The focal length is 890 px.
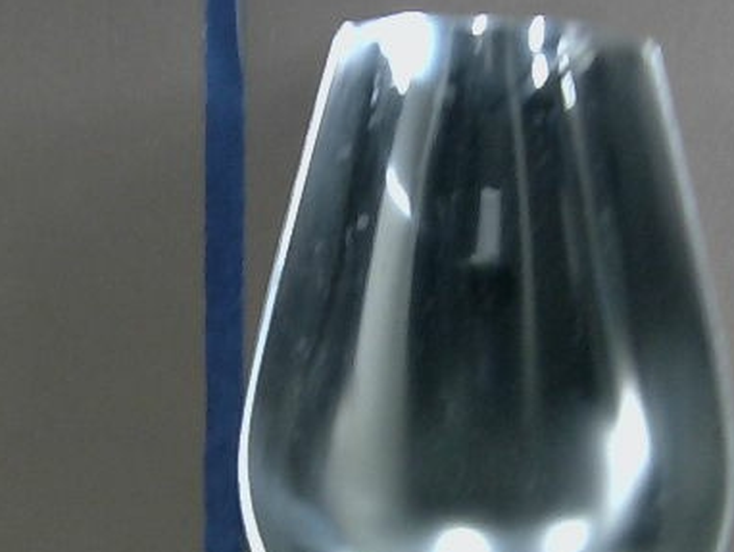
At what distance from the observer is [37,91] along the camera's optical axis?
0.218 meters

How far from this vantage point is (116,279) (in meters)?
0.218

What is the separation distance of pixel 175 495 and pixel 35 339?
5.2 centimetres

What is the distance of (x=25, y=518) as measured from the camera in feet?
0.710

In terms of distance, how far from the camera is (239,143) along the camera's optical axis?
21.8cm

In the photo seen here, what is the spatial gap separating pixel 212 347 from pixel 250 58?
0.234 feet

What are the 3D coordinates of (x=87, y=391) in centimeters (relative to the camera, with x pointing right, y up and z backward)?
(-6.9, -2.9, -21.7)

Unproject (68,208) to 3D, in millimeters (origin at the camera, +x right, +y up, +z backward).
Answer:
(-74, 17, -217)

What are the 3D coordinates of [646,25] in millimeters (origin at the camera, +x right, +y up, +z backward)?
(68, 60, -220)

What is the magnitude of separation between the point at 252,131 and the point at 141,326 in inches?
2.17

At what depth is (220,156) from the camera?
0.218m

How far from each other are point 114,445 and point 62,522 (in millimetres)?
23

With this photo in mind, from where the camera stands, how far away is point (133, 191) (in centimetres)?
21.8

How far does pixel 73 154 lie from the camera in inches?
8.57

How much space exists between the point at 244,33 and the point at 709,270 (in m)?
0.127

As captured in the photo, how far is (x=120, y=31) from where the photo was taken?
218 millimetres

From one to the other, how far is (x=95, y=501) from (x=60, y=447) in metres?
0.016

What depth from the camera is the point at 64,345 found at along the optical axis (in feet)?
0.712
